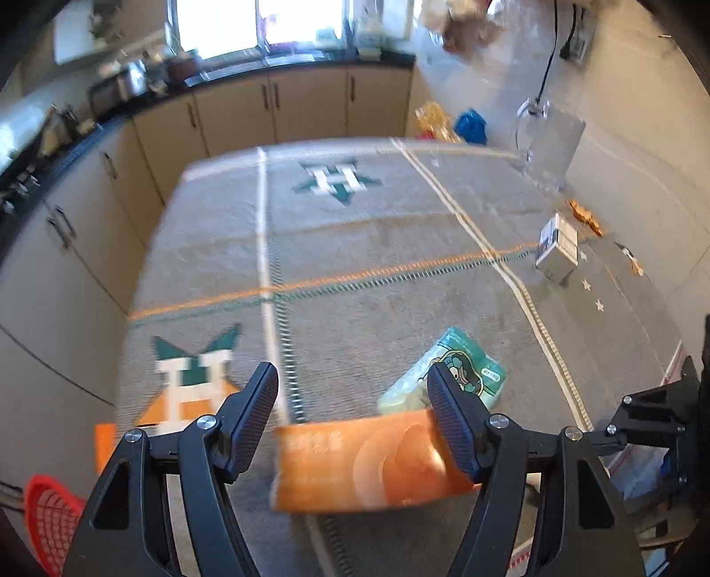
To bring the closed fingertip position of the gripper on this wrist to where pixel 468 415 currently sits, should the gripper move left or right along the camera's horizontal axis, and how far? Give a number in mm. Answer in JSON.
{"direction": "right", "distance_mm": 39}

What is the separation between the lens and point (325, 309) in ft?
0.652

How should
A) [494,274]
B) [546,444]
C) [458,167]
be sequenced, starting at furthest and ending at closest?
[458,167] > [494,274] > [546,444]

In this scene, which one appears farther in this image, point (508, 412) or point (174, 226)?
point (174, 226)

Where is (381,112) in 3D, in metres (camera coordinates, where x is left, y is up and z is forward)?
(-0.146, 0.947, 1.186)

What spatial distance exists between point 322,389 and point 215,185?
0.958ft

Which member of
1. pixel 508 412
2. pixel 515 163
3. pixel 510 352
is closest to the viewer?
pixel 508 412

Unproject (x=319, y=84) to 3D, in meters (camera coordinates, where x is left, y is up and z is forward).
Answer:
(0.162, 1.000, 1.005)

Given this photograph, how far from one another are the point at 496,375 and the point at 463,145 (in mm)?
440

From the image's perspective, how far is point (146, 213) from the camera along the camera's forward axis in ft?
3.426

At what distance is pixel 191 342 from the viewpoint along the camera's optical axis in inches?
6.81

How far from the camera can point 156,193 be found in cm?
115.0

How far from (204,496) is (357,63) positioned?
1471 millimetres

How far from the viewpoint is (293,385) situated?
0.533 ft

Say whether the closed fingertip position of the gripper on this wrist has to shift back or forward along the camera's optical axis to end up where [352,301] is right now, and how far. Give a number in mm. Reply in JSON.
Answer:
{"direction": "forward", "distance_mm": 74}

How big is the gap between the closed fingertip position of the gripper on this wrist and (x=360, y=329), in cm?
6.0

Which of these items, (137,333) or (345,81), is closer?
(137,333)

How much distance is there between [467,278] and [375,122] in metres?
1.341

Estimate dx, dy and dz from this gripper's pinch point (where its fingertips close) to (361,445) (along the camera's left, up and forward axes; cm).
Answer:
(-0.4, -3.5, -1.8)

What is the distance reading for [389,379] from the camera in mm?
169

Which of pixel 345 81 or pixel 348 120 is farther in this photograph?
pixel 348 120

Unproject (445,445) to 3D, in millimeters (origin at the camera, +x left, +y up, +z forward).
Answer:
(-42, -69, 107)

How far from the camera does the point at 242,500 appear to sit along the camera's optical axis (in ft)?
0.376

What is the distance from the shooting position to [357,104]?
1.126 m

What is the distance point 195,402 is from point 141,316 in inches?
3.86

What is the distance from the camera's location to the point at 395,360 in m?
0.177

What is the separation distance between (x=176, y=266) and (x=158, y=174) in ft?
4.567
